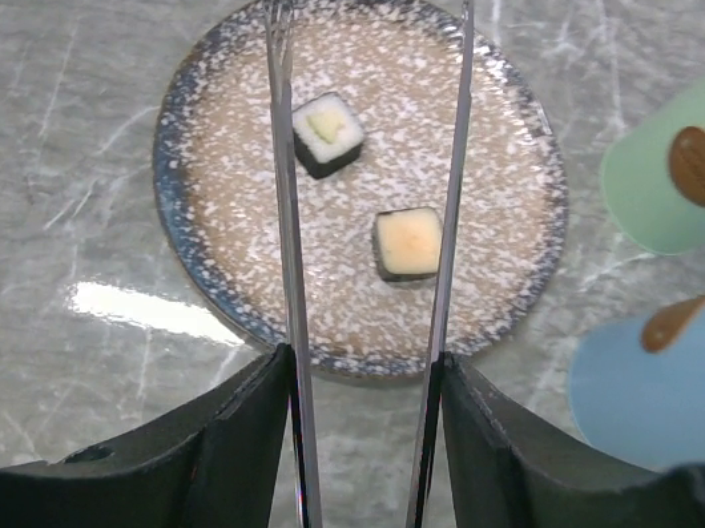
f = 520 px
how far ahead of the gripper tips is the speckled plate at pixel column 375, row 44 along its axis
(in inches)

approx. 11.7 inches

